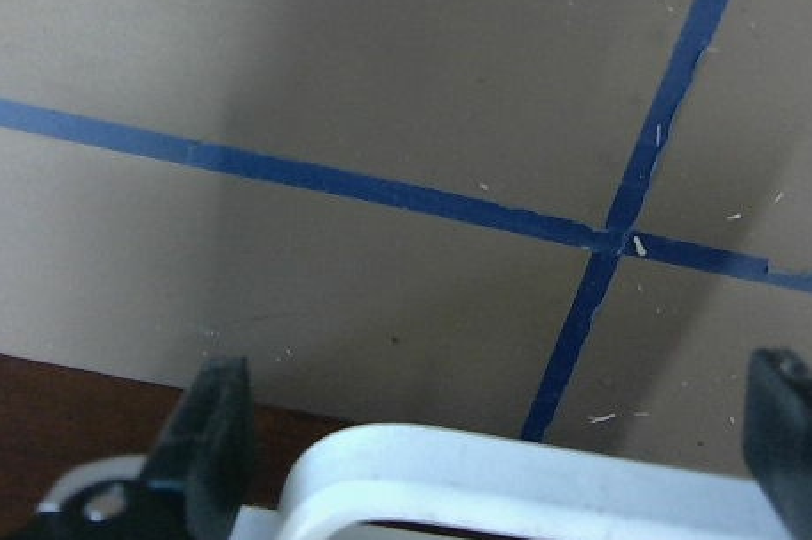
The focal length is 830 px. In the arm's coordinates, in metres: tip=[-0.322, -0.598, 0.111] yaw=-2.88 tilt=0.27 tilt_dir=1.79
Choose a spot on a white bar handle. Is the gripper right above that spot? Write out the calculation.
White bar handle: at (567, 491)
Where the gripper would land: (498, 361)
Gap right in the picture ≈ 0.010 m
Gap up in the picture ≈ 0.002 m
Picture right, in the arm's axes = (cos(yaw), sin(yaw)) = (cos(-2.88), sin(-2.88)) = (-0.966, -0.259)
Picture up, in the arm's axes = (-sin(yaw), cos(yaw)) = (0.259, -0.966)
Move = gap right × picture right + gap up × picture up = 0.010 × (-0.966, -0.259) + 0.002 × (0.259, -0.966) = (-0.009, -0.005) m
Target = tip + move = (-0.322, -0.598) + (-0.009, -0.005) = (-0.331, -0.603) m
Length of the move = √((-0.009)² + (-0.005)²) = 0.010 m
Lined up (within 0.02 m)? 0.010 < 0.02, so yes
